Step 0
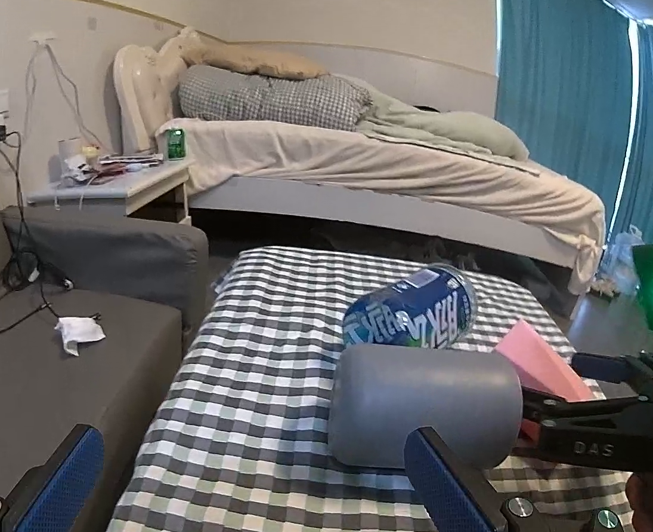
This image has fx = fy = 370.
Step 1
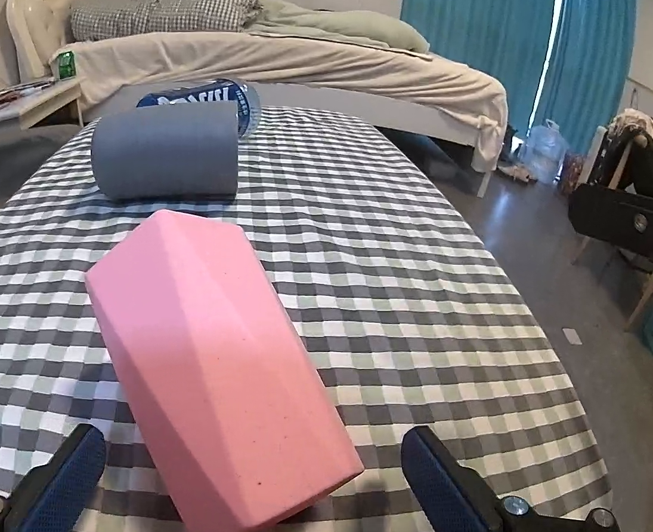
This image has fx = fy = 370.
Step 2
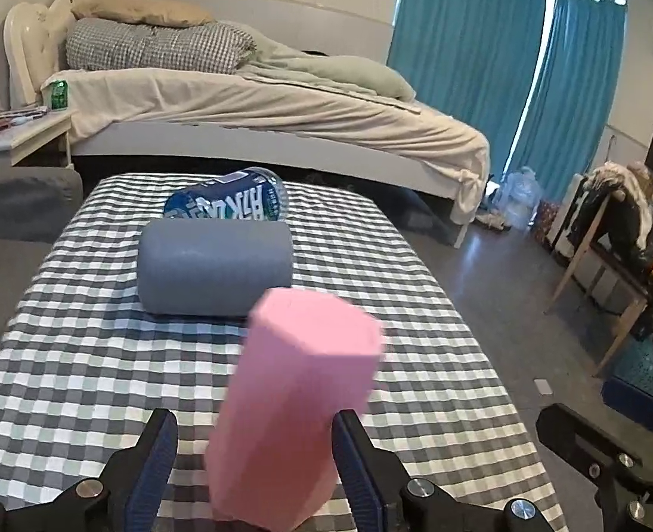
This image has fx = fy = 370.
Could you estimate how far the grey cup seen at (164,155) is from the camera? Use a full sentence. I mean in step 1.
The distance from the camera to the grey cup seen at (164,155) is 218 millimeters.
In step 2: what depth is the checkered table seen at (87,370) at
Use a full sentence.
From the lens, the checkered table seen at (87,370) is about 185 millimeters away.
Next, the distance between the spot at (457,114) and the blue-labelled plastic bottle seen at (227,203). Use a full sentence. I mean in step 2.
A straight line from the spot at (457,114) to the blue-labelled plastic bottle seen at (227,203) would be 3344 millimeters long.
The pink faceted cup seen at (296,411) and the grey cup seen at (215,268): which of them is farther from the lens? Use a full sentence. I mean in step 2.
Checking the pink faceted cup seen at (296,411) against the grey cup seen at (215,268), the farther from the camera turns out to be the grey cup.
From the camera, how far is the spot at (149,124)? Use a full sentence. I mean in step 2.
Relative to the camera, the spot at (149,124) sits at a depth of 1219 millimeters.
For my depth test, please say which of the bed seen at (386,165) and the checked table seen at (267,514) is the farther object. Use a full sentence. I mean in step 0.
Given the bed seen at (386,165) and the checked table seen at (267,514), the farther one from the lens is the bed.
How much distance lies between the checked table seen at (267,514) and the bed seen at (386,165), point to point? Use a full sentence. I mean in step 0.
Taking depth into account, the checked table seen at (267,514) and the bed seen at (386,165) are 1319 millimeters apart.
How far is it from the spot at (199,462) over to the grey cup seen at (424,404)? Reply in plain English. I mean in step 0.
Straight-line distance, the spot at (199,462) to the grey cup seen at (424,404): 128 millimeters.
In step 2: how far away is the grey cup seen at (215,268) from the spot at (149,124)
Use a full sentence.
The actual distance between the spot at (149,124) and the grey cup seen at (215,268) is close to 1281 millimeters.
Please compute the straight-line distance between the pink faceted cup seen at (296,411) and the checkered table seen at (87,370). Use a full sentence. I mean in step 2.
The real-world distance between the pink faceted cup seen at (296,411) and the checkered table seen at (87,370) is approximately 152 millimeters.
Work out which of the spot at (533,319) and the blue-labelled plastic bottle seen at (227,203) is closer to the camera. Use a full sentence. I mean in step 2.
Of the spot at (533,319) and the blue-labelled plastic bottle seen at (227,203), the camera is closer to the blue-labelled plastic bottle seen at (227,203).
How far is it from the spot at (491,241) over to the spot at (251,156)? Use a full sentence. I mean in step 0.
Measured point to point, the spot at (491,241) and the spot at (251,156) are 998 millimeters apart.
